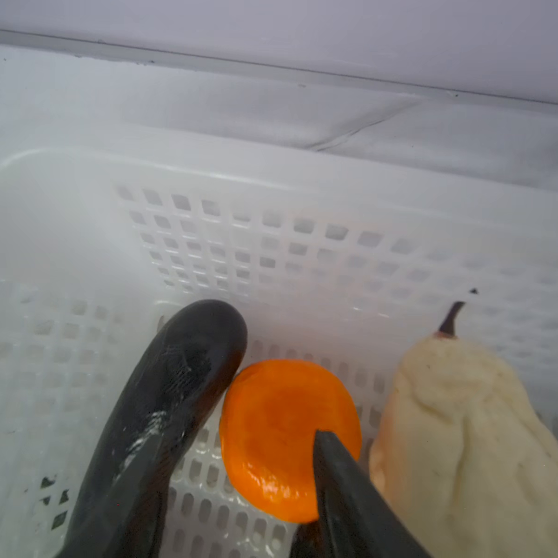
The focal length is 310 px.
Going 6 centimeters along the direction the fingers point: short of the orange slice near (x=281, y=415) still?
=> No.
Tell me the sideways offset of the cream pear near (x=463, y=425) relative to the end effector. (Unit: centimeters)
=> 7.4 right
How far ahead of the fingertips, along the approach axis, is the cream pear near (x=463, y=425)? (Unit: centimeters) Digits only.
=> 0.7
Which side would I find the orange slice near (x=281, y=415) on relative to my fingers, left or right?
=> right
